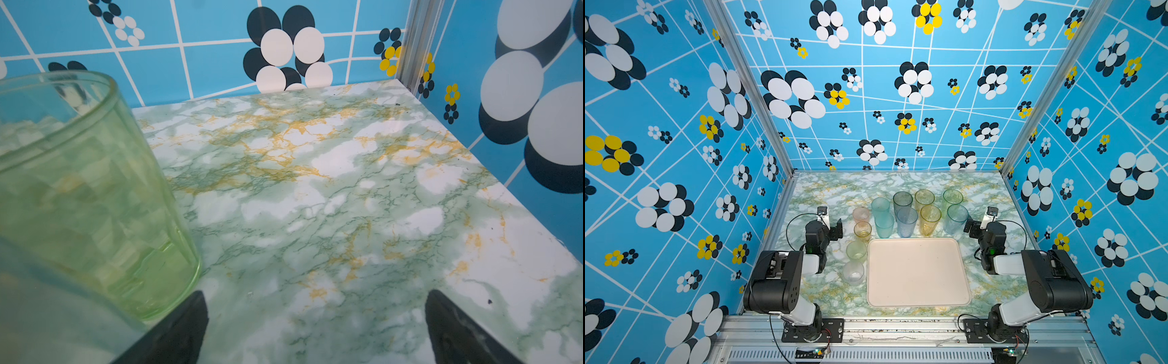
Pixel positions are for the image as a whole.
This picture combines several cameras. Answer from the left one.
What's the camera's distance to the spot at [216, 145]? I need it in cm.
31.0
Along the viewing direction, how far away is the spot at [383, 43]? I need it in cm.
39.8
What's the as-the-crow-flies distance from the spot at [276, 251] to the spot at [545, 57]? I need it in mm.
341
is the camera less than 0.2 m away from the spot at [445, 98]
Nope
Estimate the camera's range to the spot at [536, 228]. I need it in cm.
18.8
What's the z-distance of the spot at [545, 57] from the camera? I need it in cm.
21.1
